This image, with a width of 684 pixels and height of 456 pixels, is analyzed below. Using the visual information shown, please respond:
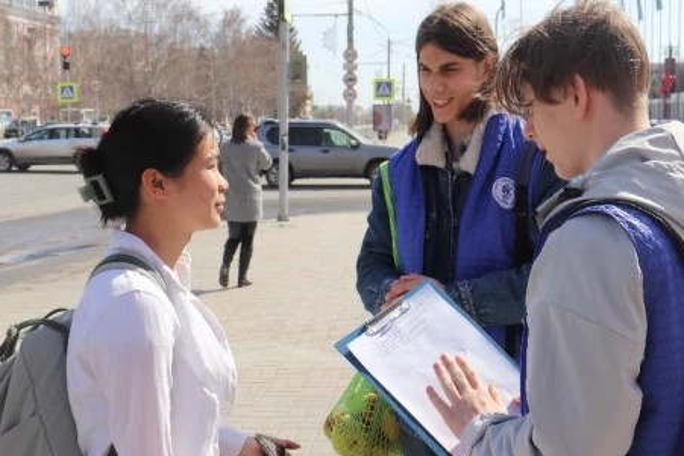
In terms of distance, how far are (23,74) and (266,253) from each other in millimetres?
69557

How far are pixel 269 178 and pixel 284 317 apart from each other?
16947 millimetres

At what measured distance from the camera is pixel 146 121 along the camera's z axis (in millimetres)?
2152

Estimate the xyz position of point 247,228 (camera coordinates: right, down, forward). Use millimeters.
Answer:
(-996, 0, 10416)

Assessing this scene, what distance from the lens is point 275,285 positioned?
10306mm

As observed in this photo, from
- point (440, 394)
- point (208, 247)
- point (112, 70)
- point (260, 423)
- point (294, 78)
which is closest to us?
point (440, 394)

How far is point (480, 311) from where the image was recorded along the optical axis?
2454mm

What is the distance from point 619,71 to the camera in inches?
62.7

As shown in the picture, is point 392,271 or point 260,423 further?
point 260,423

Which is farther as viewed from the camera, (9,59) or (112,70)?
(9,59)

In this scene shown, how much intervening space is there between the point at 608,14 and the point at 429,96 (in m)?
1.08

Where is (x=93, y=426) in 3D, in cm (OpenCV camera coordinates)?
(-49, 39, 194)

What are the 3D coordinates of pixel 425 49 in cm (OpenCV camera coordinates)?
(23, -48, 264)

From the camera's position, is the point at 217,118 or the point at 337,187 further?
the point at 337,187

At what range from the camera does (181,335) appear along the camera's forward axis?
6.60 feet

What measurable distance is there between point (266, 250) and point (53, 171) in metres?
22.2

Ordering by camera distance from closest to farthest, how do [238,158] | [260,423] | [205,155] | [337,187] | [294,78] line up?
[205,155], [260,423], [238,158], [294,78], [337,187]

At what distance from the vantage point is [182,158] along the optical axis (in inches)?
86.2

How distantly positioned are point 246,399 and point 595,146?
4.62 metres

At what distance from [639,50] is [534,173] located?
3.01ft

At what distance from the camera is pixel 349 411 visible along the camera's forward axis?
8.70ft

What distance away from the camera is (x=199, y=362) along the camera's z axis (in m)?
2.02

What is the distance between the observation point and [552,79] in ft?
5.26
